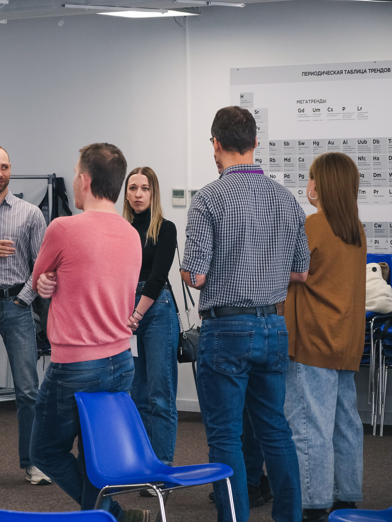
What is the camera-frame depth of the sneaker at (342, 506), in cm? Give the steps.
Edges: (330, 510), (357, 506)
Real size across the view: about 12.7 cm
Size in the image = sqrt((357 - 330)^2 + (510 - 506)^2) = 27 px
Focal length: about 2270 px
Distance = focal length * real size / size in the image = 2270 * 12.7 / 27 = 1067.7 cm
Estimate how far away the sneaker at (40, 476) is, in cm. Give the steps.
Edges: (28, 467), (48, 484)
Real size across the view: about 14.4 cm
Size in the image = sqrt((48 - 28)^2 + (484 - 467)^2) = 26 px
Distance = focal length * real size / size in the image = 2270 * 14.4 / 26 = 1257.2 cm
